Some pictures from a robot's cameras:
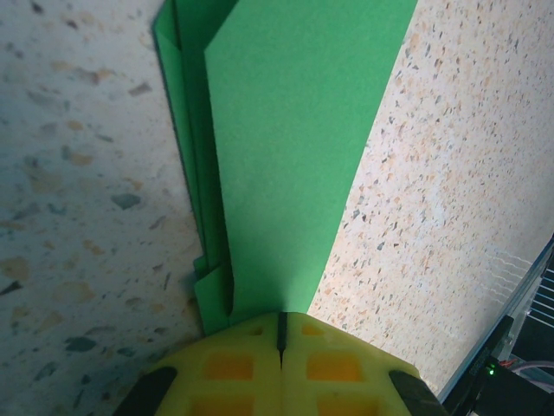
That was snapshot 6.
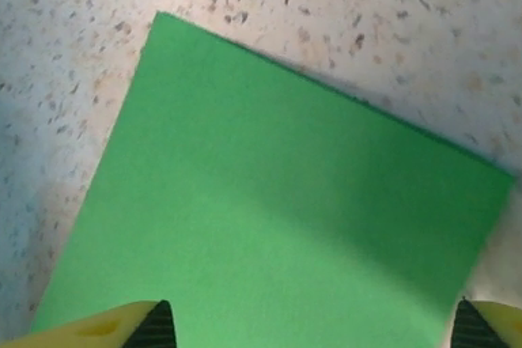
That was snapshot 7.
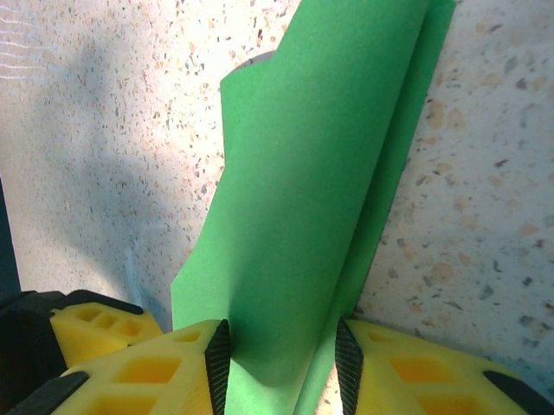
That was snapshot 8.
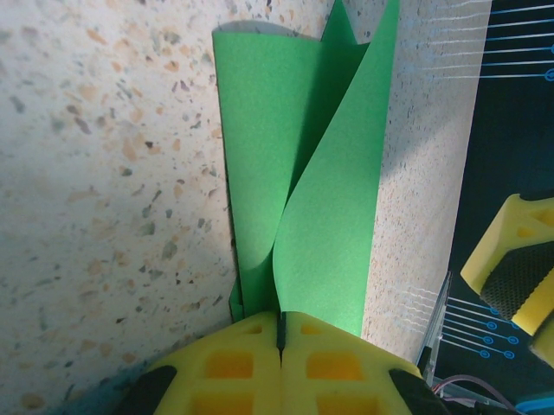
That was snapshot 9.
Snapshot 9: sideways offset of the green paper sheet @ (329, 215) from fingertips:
right by 0.015 m
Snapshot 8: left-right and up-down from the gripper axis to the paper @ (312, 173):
right by 0.007 m / up by 0.045 m
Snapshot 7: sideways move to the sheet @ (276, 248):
left by 0.008 m
